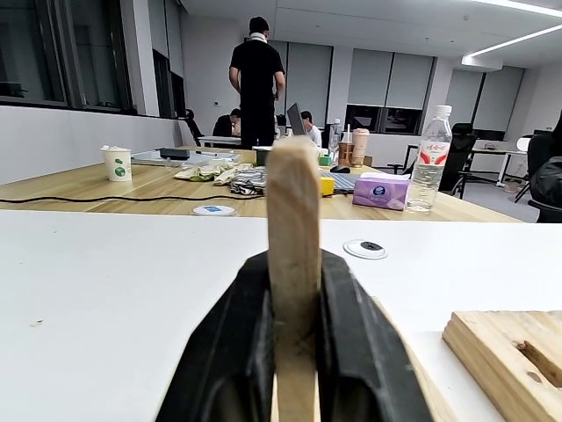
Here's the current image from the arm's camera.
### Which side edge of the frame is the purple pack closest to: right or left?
right

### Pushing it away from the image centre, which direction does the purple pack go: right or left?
right

